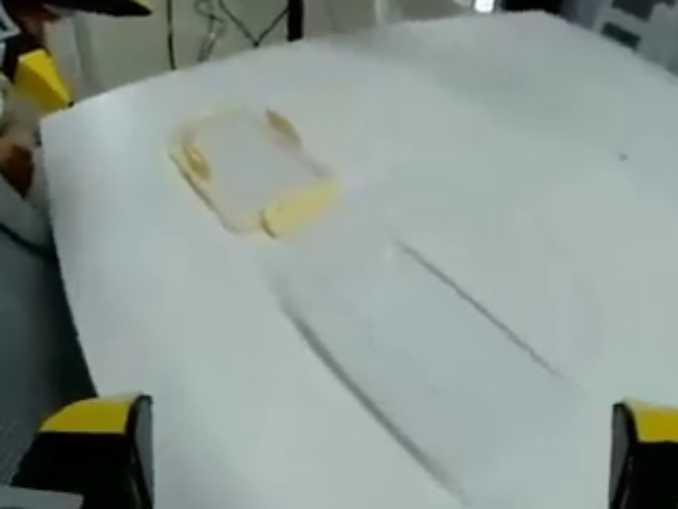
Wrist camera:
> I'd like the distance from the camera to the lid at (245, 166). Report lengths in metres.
0.404 meters.
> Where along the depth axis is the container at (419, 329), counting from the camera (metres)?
0.288 meters.
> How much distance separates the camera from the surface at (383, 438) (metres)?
0.236 meters.
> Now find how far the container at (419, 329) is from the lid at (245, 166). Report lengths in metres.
0.225 meters.
